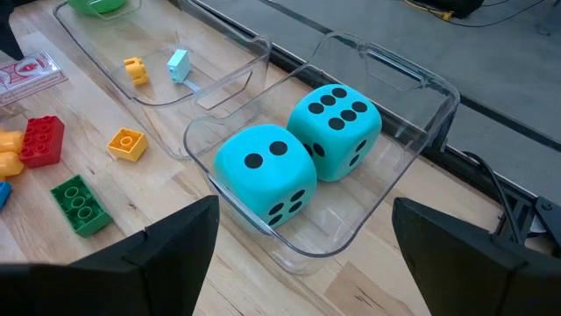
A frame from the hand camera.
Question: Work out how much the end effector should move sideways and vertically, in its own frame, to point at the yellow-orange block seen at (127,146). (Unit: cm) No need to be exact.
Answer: Move the gripper 20 cm left and 5 cm down.

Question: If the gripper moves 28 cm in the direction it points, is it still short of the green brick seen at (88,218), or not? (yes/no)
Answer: no

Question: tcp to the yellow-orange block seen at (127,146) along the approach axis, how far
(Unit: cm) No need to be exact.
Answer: About 23 cm along the axis.

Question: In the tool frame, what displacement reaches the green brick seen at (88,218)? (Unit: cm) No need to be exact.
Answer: Using the gripper's own axes, the move from the fingertips to the green brick seen at (88,218) is 21 cm left, 10 cm down and 15 cm forward.

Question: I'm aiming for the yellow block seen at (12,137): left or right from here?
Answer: left

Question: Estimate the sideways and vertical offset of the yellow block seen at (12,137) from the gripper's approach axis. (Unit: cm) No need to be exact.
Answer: To line the gripper up with the yellow block seen at (12,137) in its own frame, it should move 33 cm left and 4 cm down.

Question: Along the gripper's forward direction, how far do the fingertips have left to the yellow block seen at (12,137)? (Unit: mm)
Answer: Something like 226 mm.

